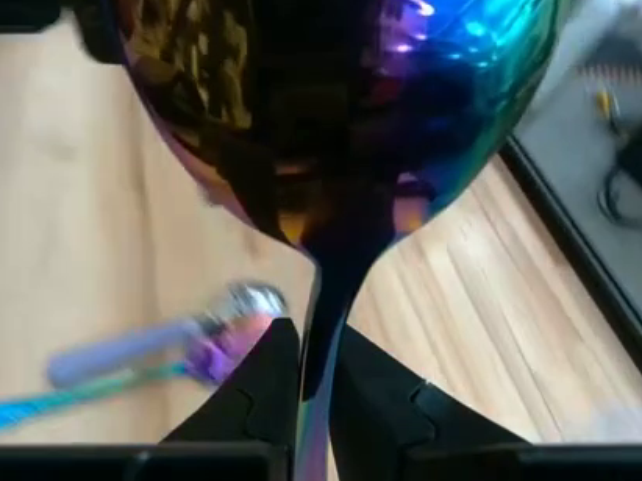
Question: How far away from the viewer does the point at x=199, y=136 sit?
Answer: around 8 centimetres

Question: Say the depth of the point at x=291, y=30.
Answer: around 7 centimetres

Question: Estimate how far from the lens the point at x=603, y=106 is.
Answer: around 275 centimetres

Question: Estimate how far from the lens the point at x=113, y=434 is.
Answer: around 27 centimetres

